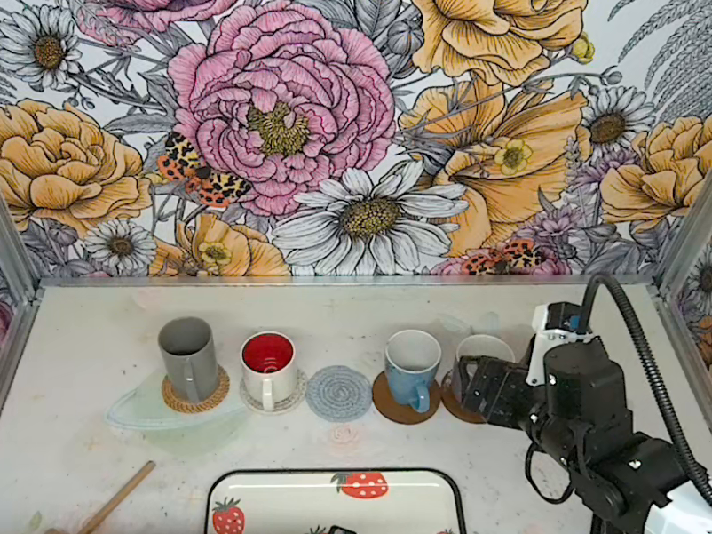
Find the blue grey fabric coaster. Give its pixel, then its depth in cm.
(337, 393), 107.9 cm
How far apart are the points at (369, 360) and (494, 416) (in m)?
0.43
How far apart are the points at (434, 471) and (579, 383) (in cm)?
41.0
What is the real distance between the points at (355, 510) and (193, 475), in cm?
24.3
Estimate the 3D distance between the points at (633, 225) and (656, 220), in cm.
3.9
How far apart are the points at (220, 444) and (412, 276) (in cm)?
51.1
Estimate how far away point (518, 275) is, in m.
1.30
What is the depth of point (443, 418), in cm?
106.0
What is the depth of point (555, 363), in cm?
61.8
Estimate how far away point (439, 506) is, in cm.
94.8
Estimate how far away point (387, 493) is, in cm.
96.6
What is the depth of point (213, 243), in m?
1.23
